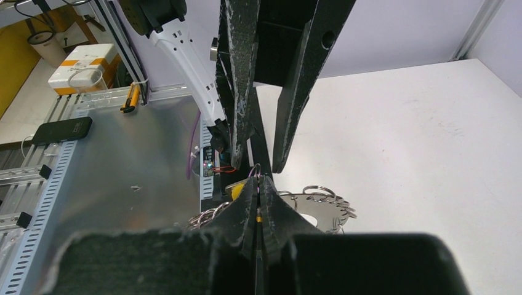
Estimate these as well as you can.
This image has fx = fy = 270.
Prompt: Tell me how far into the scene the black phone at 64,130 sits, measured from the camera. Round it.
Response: Approximately 72 centimetres.

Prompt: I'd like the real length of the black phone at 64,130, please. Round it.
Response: Probably 16 centimetres.

